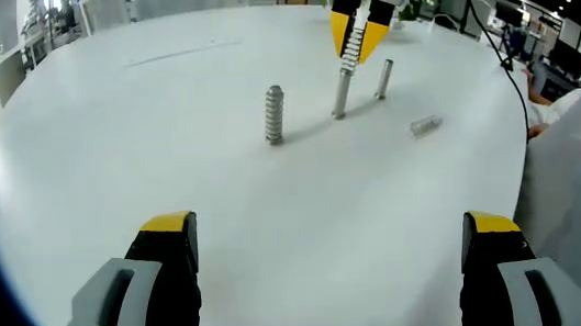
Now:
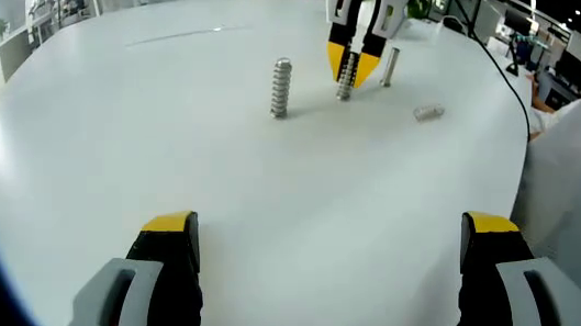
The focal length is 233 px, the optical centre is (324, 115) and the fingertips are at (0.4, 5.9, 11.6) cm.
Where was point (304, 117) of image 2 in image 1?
[300, 141]
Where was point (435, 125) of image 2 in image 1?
[433, 137]
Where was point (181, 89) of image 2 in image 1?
[177, 117]
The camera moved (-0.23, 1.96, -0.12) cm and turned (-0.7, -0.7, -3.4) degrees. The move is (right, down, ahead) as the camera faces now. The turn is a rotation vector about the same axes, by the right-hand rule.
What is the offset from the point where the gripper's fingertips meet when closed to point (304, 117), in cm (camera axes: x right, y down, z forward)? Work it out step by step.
Same point in image 1: (300, 141)
Lens distortion: small
Without the rotation = (300, 141) rotated by (0.7, 0.7, 3.4) degrees = (301, 137)
Disparity in y = 137 - 117 = 20 px
Pixels from centre = 137 - 115 = 22 px
Depth = (focal length * move down - pixels from centre * move ahead) / disparity = (233 * 1.96 - 22 * (-0.12)) / 20 = (456.68 - (-2.64)) / 20 = 459.32 / 20 = 23.0 cm
Right of the camera = (x - centre x) * depth / focal length = (304 - 324) * 23.0 / 233 = -2.0 cm
Down from the camera = (y - centre y) * depth / focal length = (117 - 115) * 23.0 / 233 = 0.2 cm
Offset = (right, down, depth) - fingertips = (-2.0, 0.2, 23.0) - (0.4, 5.9, 11.6) = (-2.4, -5.7, 11.4) cm
Between the fingers? no
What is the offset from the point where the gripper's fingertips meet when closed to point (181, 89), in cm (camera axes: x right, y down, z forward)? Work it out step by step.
Same point in image 1: (177, 117)
Lens distortion: too large to triangulate
Depth ~ 24.1 cm
Right of the camera ~ -17.2 cm
Down from the camera ~ -3.2 cm
Offset = (right, down, depth) - fingertips = (-17.2, -3.2, 24.1) - (0.4, 5.9, 11.6) = (-17.6, -9.1, 12.5) cm
Between the fingers? no
